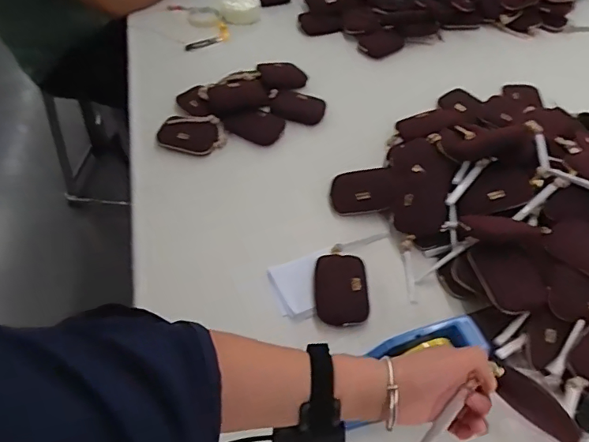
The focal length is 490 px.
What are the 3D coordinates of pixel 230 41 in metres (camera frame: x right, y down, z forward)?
(-0.162, -0.451, 1.228)

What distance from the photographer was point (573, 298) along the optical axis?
69.6 cm

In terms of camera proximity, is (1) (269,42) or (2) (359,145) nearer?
(2) (359,145)

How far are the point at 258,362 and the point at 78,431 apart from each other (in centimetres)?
17.4

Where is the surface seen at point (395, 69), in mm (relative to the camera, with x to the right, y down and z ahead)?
(248, -372, 1204)

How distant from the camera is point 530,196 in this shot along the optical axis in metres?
0.81

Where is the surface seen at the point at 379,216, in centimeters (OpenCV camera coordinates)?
(14.9, -0.8, 86.0)

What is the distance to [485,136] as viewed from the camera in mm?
874

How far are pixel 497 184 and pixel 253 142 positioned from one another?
1.557 ft

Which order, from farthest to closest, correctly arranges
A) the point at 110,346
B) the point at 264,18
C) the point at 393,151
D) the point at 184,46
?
1. the point at 264,18
2. the point at 184,46
3. the point at 393,151
4. the point at 110,346

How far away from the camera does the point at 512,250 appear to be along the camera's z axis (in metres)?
0.75

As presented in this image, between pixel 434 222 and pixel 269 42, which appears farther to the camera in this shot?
pixel 269 42

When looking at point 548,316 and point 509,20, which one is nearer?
point 548,316

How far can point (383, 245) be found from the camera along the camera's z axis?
838mm

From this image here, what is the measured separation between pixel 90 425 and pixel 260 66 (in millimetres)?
957

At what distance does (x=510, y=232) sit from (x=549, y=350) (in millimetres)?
191

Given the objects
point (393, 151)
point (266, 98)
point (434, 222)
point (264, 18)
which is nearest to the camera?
point (434, 222)

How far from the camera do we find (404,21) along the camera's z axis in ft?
4.31

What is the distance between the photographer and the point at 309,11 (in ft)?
4.41

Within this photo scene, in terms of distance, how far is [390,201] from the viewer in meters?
0.86

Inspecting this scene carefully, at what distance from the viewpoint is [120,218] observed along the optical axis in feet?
6.41

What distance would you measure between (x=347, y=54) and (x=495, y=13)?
1.563 ft

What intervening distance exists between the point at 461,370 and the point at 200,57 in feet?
3.37
